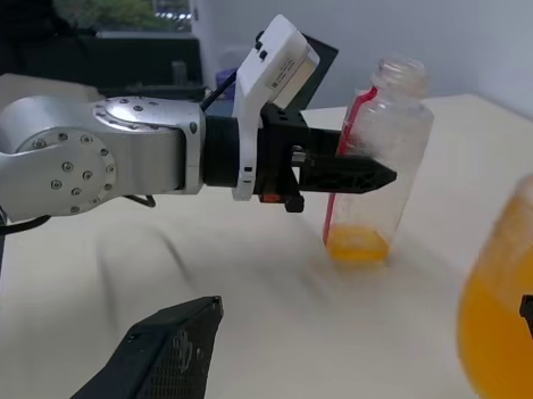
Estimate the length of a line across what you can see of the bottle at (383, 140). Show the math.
Physical span ~ 16.7 cm
Endpoints: (349, 260), (407, 58)
Span in the image = sqrt((407 - 349)**2 + (260 - 58)**2) = 210 px
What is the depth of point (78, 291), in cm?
35.5
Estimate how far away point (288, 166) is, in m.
0.316
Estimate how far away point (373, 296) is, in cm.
37.3
